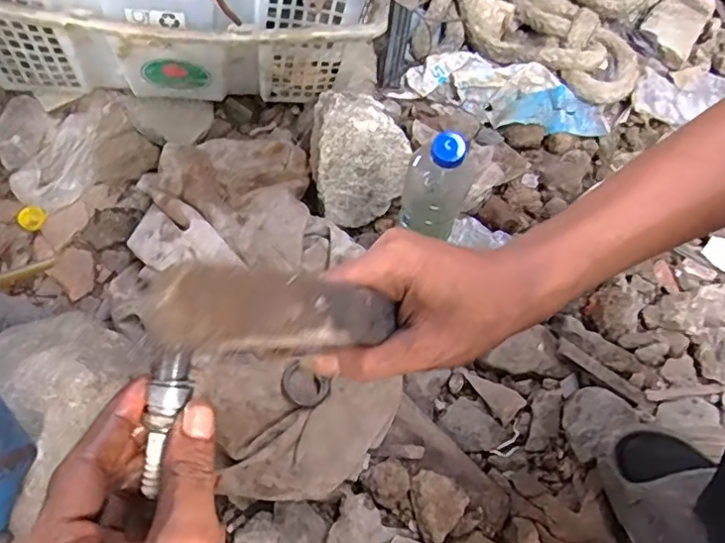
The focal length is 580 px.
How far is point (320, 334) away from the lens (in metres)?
0.242

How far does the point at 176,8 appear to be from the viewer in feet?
1.941

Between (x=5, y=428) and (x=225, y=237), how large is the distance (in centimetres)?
29.5

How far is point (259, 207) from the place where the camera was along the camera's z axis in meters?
0.628

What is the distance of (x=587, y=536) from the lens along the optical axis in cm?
57.1

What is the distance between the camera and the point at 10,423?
1.245 feet

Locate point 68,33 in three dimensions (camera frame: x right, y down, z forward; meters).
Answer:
(-0.298, -0.242, 0.585)

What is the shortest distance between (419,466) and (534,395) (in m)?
0.152

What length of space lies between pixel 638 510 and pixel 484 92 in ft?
1.742

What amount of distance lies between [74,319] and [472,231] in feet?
1.476

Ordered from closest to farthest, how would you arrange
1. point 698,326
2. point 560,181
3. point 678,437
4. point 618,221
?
point 618,221, point 678,437, point 698,326, point 560,181

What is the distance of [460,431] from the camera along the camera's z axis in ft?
2.038

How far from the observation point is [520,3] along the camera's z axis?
0.804 meters

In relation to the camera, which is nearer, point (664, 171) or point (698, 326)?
point (664, 171)

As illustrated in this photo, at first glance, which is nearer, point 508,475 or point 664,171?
point 664,171

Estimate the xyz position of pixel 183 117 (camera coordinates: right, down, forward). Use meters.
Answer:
(-0.228, -0.197, 0.737)

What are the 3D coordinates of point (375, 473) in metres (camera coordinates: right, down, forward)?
(0.014, 0.213, 0.608)

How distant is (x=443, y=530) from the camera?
0.579 meters

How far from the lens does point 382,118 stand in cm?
67.8

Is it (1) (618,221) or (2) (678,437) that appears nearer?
(1) (618,221)

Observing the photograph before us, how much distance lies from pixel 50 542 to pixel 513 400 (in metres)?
0.517

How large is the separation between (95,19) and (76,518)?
1.677 ft

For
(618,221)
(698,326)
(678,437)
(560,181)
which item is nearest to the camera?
(618,221)
